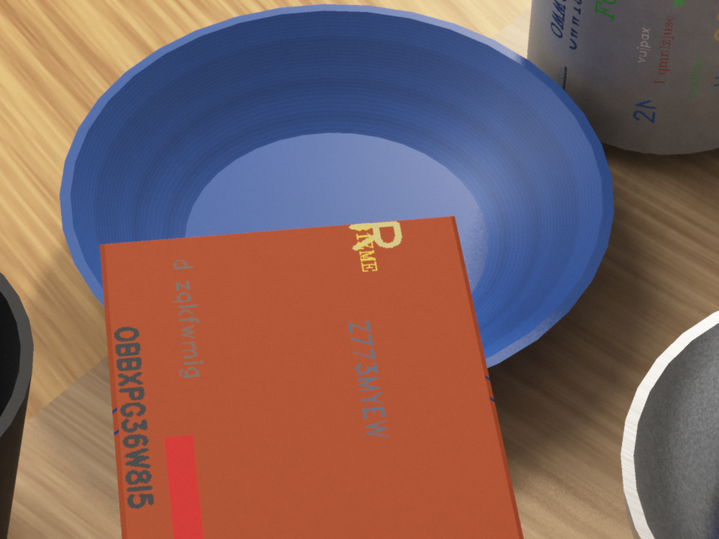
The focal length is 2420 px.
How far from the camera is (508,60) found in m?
0.704

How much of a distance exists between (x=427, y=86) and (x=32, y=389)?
0.496ft

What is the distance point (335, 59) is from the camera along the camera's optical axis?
28.19 inches

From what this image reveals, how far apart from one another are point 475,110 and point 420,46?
2.6 cm

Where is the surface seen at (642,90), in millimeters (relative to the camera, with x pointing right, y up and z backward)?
(80, 51, -688)

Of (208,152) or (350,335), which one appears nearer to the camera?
(350,335)

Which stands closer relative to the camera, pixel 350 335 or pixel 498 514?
pixel 498 514

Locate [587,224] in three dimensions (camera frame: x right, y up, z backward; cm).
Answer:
(6.2, 1.2, -66.3)

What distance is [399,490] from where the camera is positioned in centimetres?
36.0

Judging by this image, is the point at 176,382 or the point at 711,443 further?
the point at 711,443

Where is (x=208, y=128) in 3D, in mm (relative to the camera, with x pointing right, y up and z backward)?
(-44, 41, -704)

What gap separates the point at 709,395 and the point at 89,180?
0.182 metres

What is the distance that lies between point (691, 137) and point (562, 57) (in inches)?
1.74

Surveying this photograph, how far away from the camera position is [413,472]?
0.363 meters

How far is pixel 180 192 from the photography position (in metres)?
0.691

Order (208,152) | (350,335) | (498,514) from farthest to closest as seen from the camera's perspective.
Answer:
(208,152) > (350,335) > (498,514)

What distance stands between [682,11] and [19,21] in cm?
21.2

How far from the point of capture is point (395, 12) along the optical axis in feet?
2.353

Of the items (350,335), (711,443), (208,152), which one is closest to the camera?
(350,335)

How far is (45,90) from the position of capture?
0.729 metres

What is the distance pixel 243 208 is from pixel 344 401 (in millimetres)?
322

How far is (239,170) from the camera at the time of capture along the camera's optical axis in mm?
700

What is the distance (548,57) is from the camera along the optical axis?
0.706 meters
